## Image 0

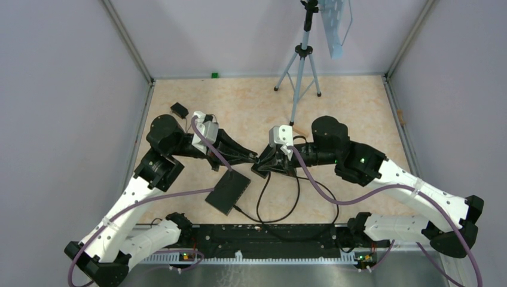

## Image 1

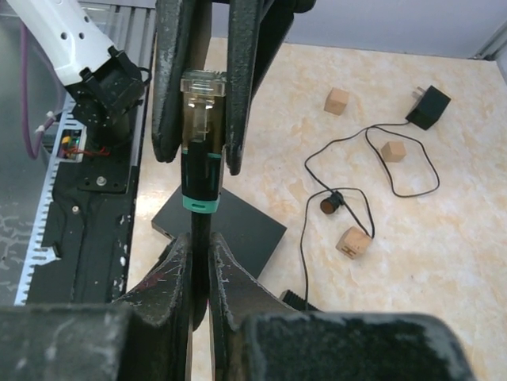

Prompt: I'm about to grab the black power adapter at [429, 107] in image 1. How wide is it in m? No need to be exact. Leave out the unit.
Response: 0.05

